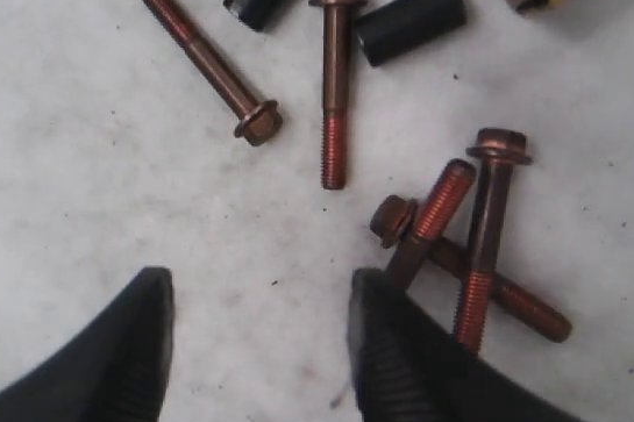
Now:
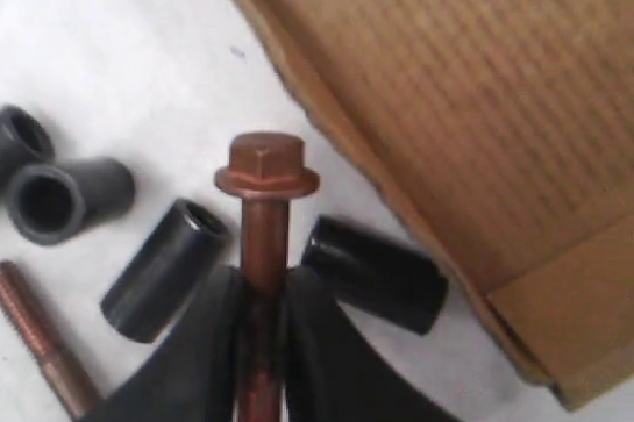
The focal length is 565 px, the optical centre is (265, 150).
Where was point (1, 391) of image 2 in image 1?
[150, 86]
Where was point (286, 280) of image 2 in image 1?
on the gripper
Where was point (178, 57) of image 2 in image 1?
out of view
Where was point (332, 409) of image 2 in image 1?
on the gripper
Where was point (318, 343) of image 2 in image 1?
on the gripper
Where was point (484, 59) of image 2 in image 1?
out of view
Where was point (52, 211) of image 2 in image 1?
out of view
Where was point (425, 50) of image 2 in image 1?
out of view
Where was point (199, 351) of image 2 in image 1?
on the gripper
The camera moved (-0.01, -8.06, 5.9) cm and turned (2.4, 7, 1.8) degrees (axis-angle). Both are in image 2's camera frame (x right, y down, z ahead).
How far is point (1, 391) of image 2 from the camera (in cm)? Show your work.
Match in image 1: (150, 86)
Lens distortion: small
Corrected for the turn = (150, 86) rotated by (-2.4, -7, -1.8) degrees = (75, 113)
Shift in y = 113 - 391 = -278 px
Pixels from centre = 113 - 150 = -37 px
Depth = (focal length * move down - pixels from centre * move ahead) / shift = (565 * (-8.06) - (-37) * 5.9) / (-278) = (-4553.9 - (-218.3)) / (-278) = -4335.6 / (-278) = 15.6 cm
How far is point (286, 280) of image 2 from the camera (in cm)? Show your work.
Match in image 1: it moves with the camera, so can't triangulate
Estimated depth ~ 10.6 cm
